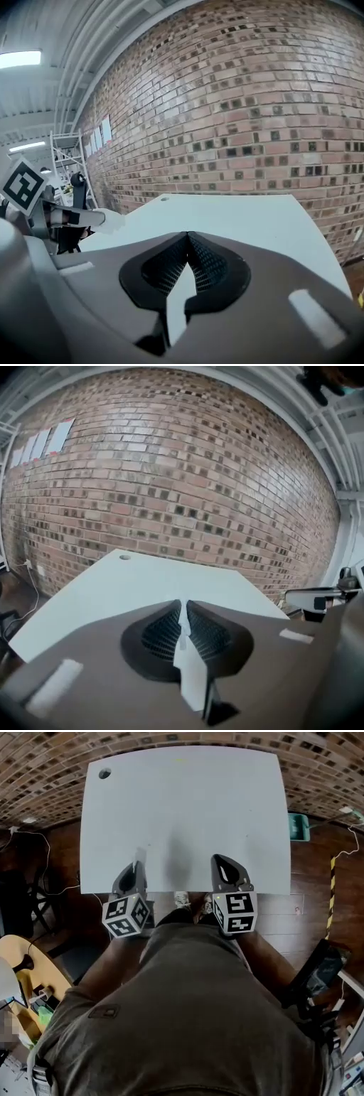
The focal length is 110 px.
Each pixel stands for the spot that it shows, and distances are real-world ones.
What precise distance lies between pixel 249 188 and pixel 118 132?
120.0 centimetres

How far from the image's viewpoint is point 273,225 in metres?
0.257

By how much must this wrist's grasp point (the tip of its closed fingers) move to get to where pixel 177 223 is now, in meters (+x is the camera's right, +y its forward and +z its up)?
(-0.015, 0.294, -0.112)

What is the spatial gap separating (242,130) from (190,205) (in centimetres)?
45.6

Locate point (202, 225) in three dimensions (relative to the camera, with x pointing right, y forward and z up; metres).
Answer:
(0.071, 0.362, -0.156)

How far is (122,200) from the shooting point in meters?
1.213

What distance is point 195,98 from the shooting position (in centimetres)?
50.4

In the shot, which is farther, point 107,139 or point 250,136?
point 107,139

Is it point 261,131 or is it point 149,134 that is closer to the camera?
point 261,131

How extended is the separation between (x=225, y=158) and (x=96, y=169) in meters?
1.868

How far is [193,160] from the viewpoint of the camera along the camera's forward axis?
618 mm

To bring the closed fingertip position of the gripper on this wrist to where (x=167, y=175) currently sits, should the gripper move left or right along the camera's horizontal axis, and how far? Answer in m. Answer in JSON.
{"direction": "left", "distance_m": 0.102}

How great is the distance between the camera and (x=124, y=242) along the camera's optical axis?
13.12 inches

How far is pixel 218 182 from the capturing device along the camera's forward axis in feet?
1.906

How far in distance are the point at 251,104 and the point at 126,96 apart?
997 millimetres

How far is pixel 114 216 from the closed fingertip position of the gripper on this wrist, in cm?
18.8

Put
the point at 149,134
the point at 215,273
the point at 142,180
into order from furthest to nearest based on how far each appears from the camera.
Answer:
the point at 142,180 > the point at 149,134 > the point at 215,273

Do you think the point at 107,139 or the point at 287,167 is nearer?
the point at 287,167

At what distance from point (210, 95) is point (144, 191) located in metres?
0.863

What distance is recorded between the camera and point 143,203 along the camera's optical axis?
0.993 m

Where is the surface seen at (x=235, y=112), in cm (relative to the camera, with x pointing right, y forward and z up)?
(26.0, 43.0, 34.3)

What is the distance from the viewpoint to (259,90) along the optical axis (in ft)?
1.107

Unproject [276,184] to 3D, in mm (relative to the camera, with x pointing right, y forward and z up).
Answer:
(469, 421, -15)

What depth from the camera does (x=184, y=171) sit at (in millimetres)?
670

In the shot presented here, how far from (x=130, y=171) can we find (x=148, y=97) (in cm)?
66.1

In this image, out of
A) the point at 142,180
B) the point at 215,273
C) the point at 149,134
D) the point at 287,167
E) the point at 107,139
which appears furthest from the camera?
the point at 107,139

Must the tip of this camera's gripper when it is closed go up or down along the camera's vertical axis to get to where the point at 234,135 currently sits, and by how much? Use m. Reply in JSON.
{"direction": "up", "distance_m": 0.281}
